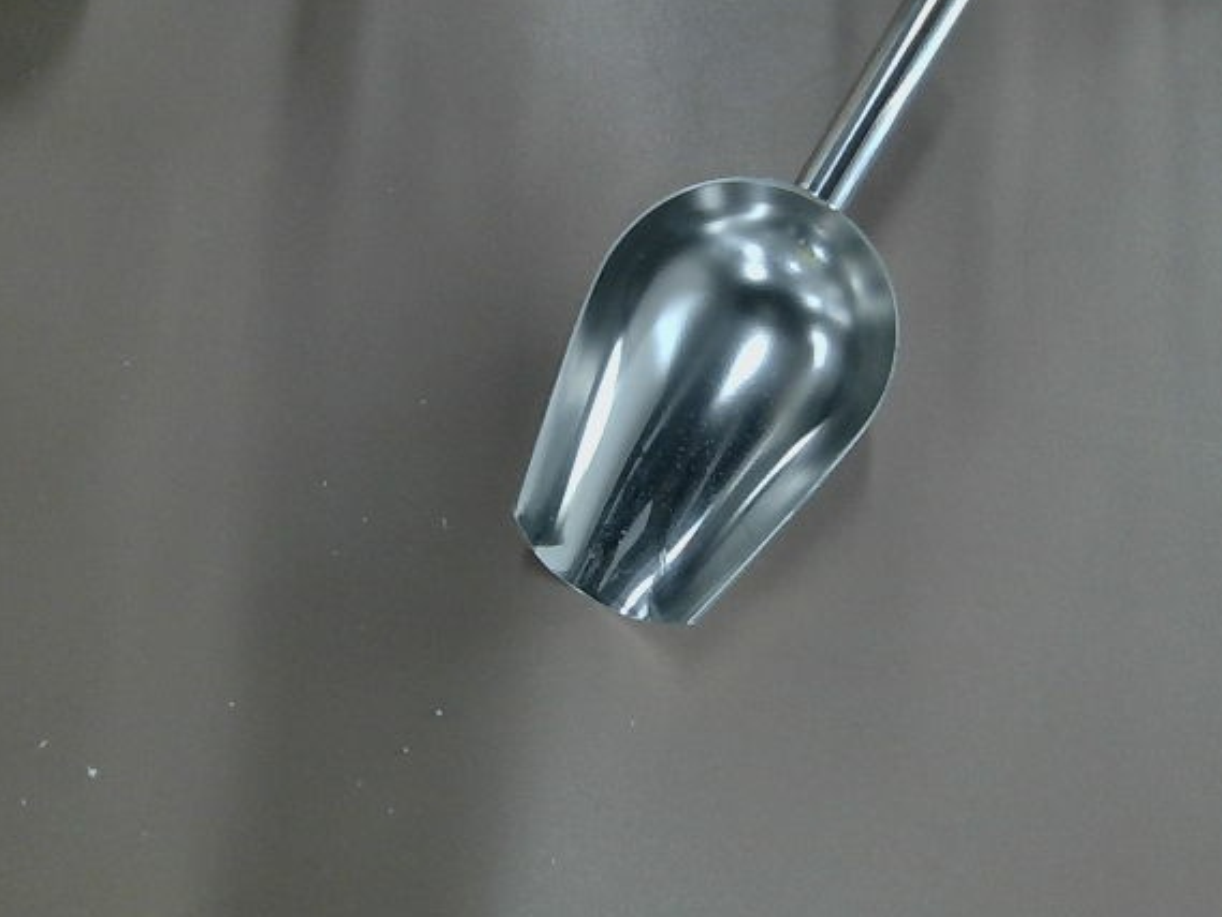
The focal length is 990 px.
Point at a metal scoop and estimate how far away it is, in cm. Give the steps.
Pixel: (729, 359)
Edges: (660, 204), (896, 323)
Apparent size = sqrt((896 - 660)^2 + (323 - 204)^2) = 264 px
Physical size ≈ 8.1 cm
Distance = focal length * physical size / apparent size = 990 * 8.1 / 264 = 30.4 cm
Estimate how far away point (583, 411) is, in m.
0.316
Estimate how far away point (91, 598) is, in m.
0.337
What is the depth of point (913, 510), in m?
0.336
